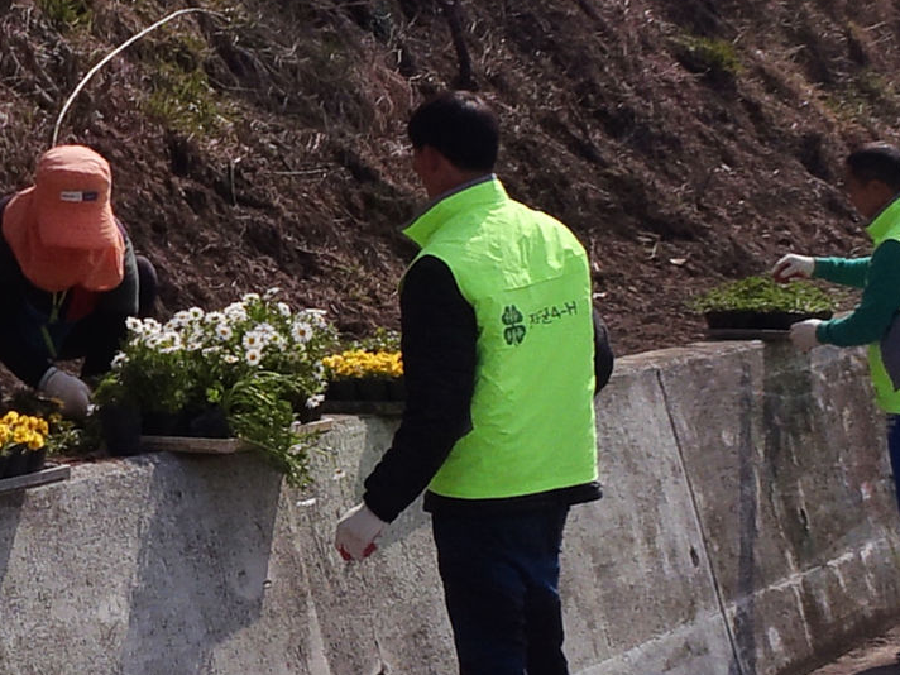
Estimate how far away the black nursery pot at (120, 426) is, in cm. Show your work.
Endpoints: (120, 402), (120, 457)
Real size ~ 16.8 cm
Apparent size = 457 - 402 = 55 px
Focal length ~ 1820 px
Depth = focal length * real size / apparent size = 1820 * 16.8 / 55 = 555.9 cm
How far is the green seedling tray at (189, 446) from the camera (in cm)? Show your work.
Endpoints: (141, 443), (252, 448)
Real size ~ 33.3 cm
Apparent size = sqrt((252 - 141)**2 + (448 - 443)**2) = 111 px
Depth = focal length * real size / apparent size = 1820 * 33.3 / 111 = 546.0 cm
